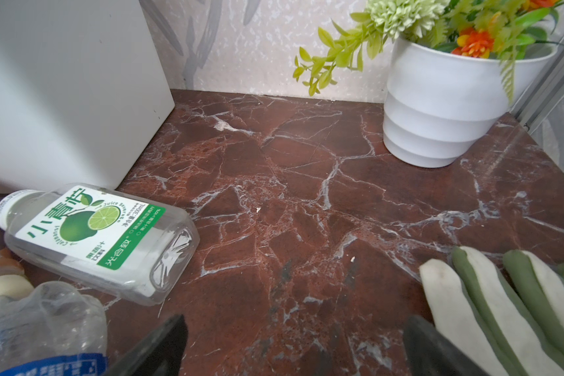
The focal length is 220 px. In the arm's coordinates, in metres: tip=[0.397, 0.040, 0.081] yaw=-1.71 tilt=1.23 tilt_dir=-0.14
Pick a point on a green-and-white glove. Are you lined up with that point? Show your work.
Green-and-white glove: at (517, 307)
Where the gripper would land, going straight down: (290, 362)
Gap right in the picture ~ 0.160 m
Gap up in the picture ~ 0.026 m
Picture right, in the arm's axes = (cos(yaw), sin(yaw)) = (cos(-1.71), sin(-1.71)) = (-0.139, -0.990)
Picture up, in the arm's axes = (-sin(yaw), cos(yaw)) = (0.990, -0.139)
Move = gap right * picture right + gap up * picture up = 0.160 * (-0.139, -0.990) + 0.026 * (0.990, -0.139) = (0.003, -0.162) m
Goal = tip + move = (0.397, 0.040) + (0.003, -0.162) = (0.400, -0.122) m
Length of the move = sqrt(0.003**2 + (-0.162)**2) = 0.162 m
Lined up (within 0.02 m)? 0.162 >= 0.02, so no
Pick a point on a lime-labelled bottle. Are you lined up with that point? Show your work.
Lime-labelled bottle: at (97, 235)
Where the gripper would land, going straight down: (290, 362)
Gap right in the picture ~ -0.142 m
Gap up in the picture ~ 0.068 m
Picture right, in the arm's axes = (cos(yaw), sin(yaw)) = (cos(-1.71), sin(-1.71)) = (-0.139, -0.990)
Picture up, in the arm's axes = (-sin(yaw), cos(yaw)) = (0.990, -0.139)
Move = gap right * picture right + gap up * picture up = -0.142 * (-0.139, -0.990) + 0.068 * (0.990, -0.139) = (0.087, 0.131) m
Goal = tip + move = (0.397, 0.040) + (0.087, 0.131) = (0.484, 0.171) m
Length of the move = sqrt(0.087**2 + 0.131**2) = 0.157 m
Lined up (within 0.02 m)? 0.157 >= 0.02, so no
